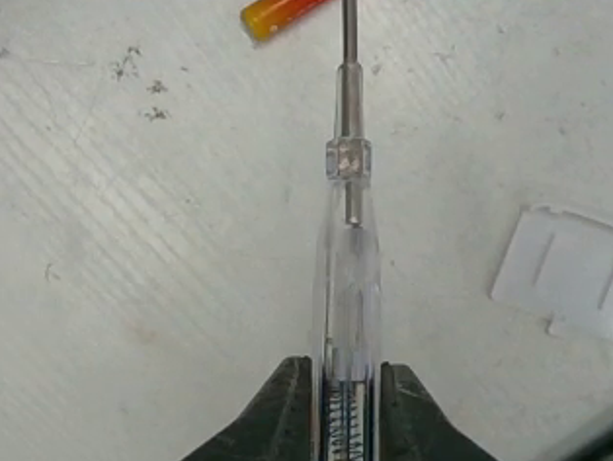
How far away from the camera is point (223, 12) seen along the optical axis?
228 millimetres

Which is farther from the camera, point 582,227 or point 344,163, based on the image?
point 582,227

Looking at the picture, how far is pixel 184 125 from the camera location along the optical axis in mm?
232

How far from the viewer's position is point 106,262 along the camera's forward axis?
237mm

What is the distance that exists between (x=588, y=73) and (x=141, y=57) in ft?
0.436

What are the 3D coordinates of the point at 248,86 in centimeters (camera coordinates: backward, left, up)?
(-23.1, 1.7, 4.2)

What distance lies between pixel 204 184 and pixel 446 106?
0.076 m

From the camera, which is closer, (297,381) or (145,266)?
(297,381)

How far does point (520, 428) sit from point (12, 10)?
0.200 m

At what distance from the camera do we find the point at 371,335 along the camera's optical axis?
0.138 m

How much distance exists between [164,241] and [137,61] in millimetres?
53

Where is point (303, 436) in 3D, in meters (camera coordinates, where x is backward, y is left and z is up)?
(-0.107, 0.000, -0.029)

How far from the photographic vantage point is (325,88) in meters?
0.231

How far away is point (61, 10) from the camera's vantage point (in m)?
0.228

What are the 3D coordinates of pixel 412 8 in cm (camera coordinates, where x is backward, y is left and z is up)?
(-22.8, -3.1, 6.5)

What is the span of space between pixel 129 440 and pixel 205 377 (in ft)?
0.105

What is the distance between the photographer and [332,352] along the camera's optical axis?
0.441ft

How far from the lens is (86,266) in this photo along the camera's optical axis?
237 mm

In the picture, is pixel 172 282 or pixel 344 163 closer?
pixel 344 163

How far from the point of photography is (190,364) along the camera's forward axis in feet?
0.792

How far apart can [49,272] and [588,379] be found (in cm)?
17.3
